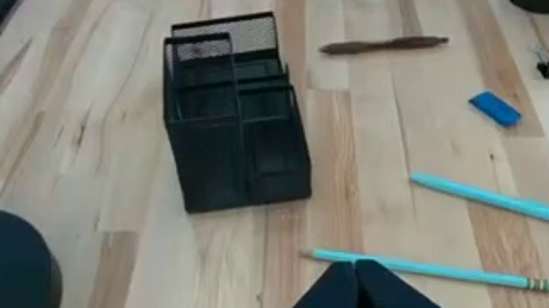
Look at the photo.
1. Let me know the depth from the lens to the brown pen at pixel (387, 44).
59.8 centimeters
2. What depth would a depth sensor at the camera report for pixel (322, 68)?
57.9 centimeters
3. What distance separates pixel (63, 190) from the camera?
47.5 centimeters
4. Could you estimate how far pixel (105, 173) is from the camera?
48.7 centimeters
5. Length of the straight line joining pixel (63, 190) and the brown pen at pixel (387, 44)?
35.8 centimeters
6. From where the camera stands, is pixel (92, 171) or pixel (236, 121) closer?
pixel (236, 121)
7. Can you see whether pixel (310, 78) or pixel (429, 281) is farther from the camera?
pixel (310, 78)
